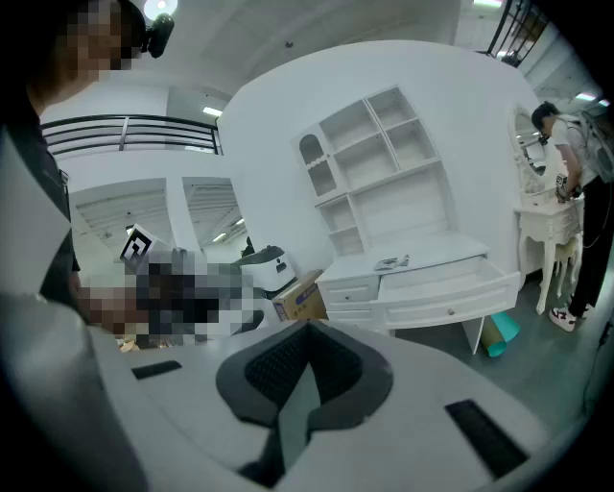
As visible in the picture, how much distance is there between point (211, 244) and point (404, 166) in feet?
22.71

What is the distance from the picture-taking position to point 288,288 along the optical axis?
49.22 inches

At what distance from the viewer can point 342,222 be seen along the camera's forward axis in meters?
1.38

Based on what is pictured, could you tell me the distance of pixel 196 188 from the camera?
1944 millimetres

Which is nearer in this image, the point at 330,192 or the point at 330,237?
the point at 330,192

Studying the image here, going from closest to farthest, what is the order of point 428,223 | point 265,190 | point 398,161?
point 398,161
point 428,223
point 265,190

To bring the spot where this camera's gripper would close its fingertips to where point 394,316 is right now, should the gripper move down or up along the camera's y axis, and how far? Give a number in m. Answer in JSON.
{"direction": "down", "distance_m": 0.225}

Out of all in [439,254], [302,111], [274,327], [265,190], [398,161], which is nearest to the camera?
[274,327]

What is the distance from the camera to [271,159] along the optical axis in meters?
1.60

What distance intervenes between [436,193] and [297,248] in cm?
149.3

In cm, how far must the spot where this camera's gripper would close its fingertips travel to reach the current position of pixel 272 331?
2.5

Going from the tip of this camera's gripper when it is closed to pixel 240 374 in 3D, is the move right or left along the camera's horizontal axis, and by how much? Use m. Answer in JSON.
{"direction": "left", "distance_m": 0.019}

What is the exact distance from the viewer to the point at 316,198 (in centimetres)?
116.7

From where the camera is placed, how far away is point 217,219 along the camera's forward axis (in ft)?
14.28

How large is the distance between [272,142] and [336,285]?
176.9 centimetres

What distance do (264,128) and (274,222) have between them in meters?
1.27

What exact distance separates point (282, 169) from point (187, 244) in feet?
4.69

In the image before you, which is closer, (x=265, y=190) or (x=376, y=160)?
(x=376, y=160)

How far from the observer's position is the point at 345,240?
4.589ft

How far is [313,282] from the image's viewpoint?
137.4 cm

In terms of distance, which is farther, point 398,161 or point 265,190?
point 265,190

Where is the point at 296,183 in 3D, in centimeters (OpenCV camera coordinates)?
(-12.2, -70.3, 151.1)

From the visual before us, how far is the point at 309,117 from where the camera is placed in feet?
4.04

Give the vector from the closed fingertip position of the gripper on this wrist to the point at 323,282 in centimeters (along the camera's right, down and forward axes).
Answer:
(10.9, 17.4, 81.4)

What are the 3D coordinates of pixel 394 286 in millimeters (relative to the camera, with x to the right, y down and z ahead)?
(496, 227, 741)

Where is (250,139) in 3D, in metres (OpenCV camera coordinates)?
(-0.806, -1.513, 1.691)

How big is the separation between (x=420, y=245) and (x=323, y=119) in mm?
1207
